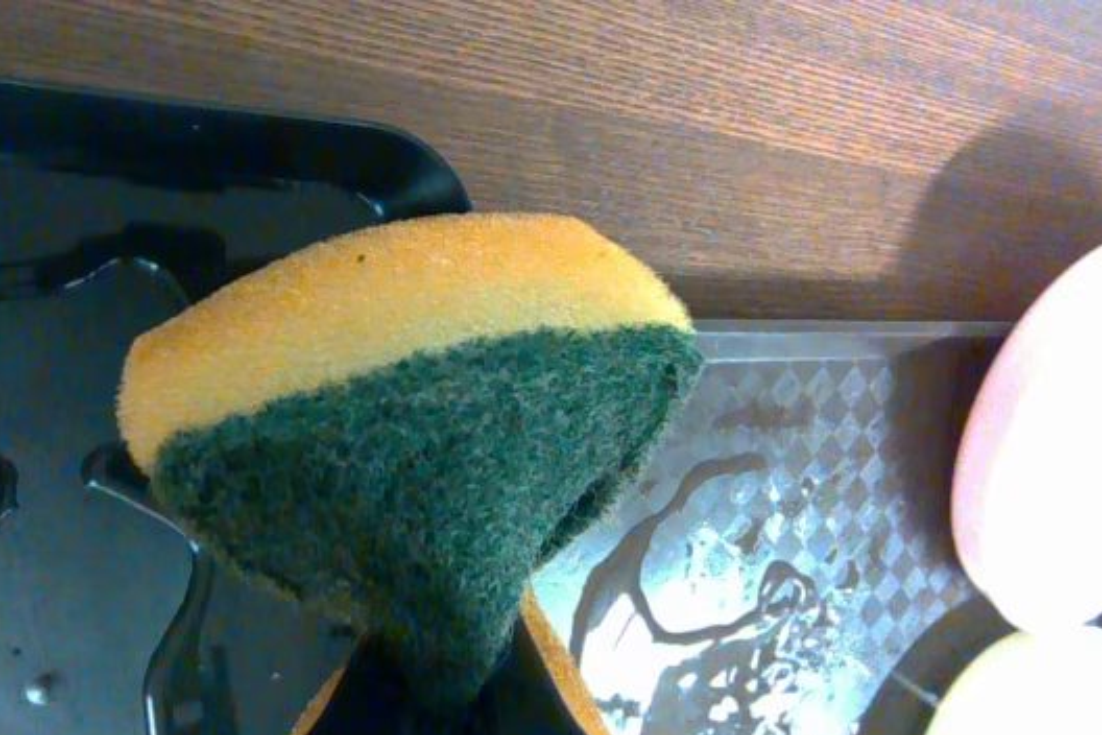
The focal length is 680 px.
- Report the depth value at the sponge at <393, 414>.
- about 7 cm
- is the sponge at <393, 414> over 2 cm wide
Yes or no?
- yes
